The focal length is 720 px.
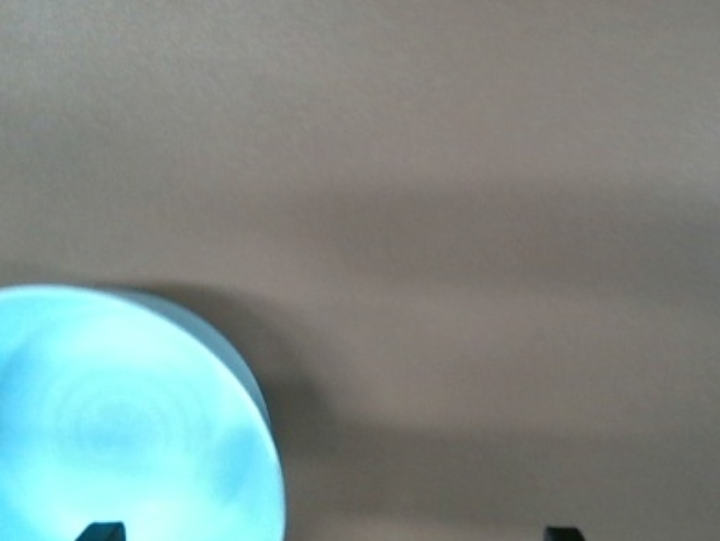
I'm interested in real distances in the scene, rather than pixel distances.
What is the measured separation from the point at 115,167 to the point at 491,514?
0.539 ft

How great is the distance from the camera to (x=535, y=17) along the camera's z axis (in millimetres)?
207

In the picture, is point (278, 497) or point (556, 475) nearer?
point (278, 497)

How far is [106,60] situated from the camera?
0.213 meters

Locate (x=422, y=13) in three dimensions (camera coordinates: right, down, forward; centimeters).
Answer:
(1.8, -7.4, 20.8)

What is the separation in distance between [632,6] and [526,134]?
47mm

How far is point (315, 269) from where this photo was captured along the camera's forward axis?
22.3 centimetres

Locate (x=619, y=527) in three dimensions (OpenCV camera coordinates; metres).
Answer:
(0.088, 0.087, 0.237)

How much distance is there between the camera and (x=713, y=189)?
214mm

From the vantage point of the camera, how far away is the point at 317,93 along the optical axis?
0.699 ft

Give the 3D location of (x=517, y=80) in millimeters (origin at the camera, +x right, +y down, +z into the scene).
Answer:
(46, -56, 210)

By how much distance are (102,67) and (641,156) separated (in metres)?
0.162

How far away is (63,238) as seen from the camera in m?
0.224

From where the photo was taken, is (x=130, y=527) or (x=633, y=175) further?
(x=130, y=527)

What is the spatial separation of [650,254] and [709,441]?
67mm

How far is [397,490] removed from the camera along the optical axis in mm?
237

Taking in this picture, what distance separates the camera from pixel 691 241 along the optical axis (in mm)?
217

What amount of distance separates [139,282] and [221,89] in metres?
0.064

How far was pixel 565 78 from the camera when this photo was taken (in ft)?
0.688

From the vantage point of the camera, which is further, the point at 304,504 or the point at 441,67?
the point at 304,504

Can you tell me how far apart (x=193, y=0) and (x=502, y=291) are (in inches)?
4.96
